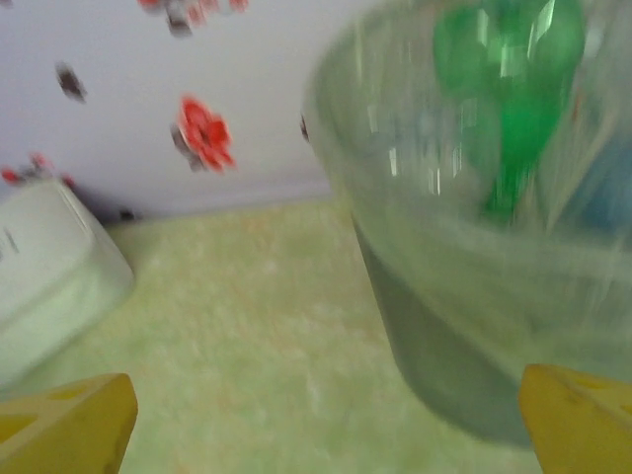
Question: Camera distance of the spot at pixel (585, 296)? Use a full sentence.
Answer: From the look of it, the spot at pixel (585, 296) is 11.4 cm from the camera.

Question: how far is the spot at pixel (335, 421) from the spot at pixel (74, 421) in real life
Use a full sentence.
Answer: The spot at pixel (74, 421) and the spot at pixel (335, 421) sit about 32.8 cm from each other.

Question: Length of the straight line joining the spot at pixel (585, 296) and the spot at pixel (529, 414)? Use a full sentence.
Answer: As the crow flies, the spot at pixel (585, 296) to the spot at pixel (529, 414) is 4.5 cm.

Question: Find the depth of the spot at pixel (434, 294). Use a full sentence.
Answer: Along the camera's viewing axis, the spot at pixel (434, 294) is 16.1 cm out.

